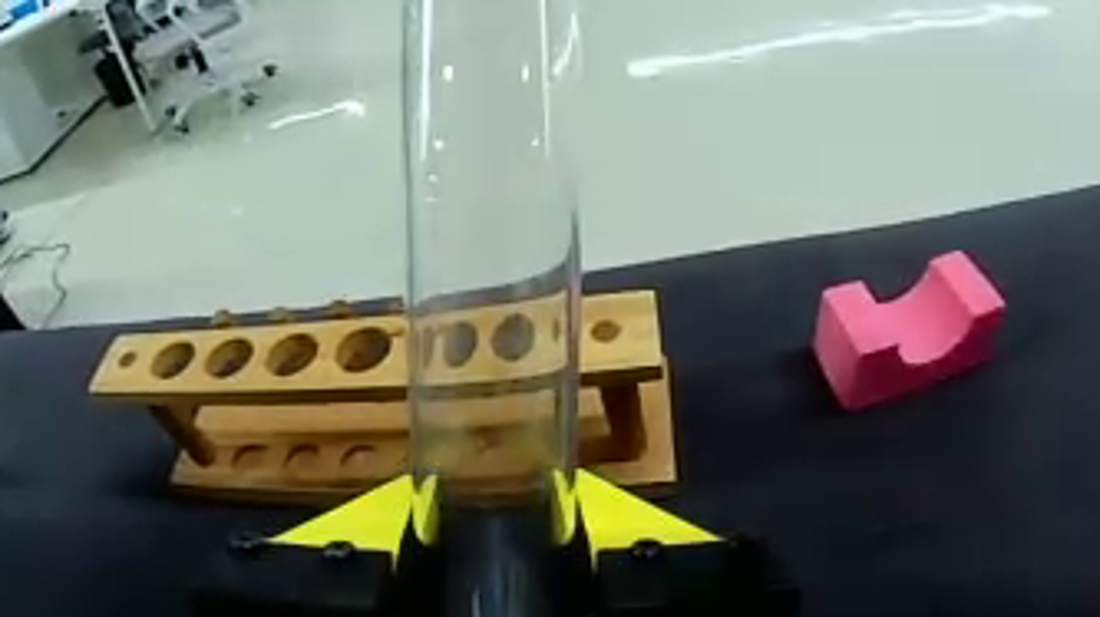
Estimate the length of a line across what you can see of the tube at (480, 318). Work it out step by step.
Real size: about 2.3 cm
Endpoints: (411, 318), (576, 318)
Apparent size = 576 - 411 = 165 px
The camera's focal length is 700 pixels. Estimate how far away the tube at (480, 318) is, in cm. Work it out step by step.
Depth = focal length * real size / apparent size = 700 * 2.3 / 165 = 9.8 cm
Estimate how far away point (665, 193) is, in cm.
181.8
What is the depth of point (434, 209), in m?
0.096
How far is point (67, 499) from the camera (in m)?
0.311
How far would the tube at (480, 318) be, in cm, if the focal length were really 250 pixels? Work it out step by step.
Depth = focal length * real size / apparent size = 250 * 2.3 / 165 = 3.5 cm
